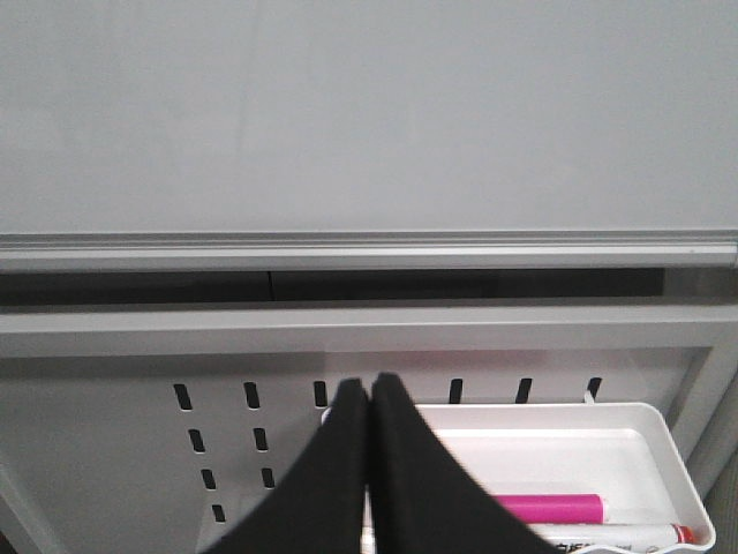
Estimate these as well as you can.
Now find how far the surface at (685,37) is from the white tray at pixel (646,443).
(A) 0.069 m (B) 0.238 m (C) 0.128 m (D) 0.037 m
B
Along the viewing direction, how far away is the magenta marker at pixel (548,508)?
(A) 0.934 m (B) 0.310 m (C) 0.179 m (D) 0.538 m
B
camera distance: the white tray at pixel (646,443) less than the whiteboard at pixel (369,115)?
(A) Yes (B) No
B
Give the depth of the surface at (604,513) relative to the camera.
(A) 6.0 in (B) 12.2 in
B
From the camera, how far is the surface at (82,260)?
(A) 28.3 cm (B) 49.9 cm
A
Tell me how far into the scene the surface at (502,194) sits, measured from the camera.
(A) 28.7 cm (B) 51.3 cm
A
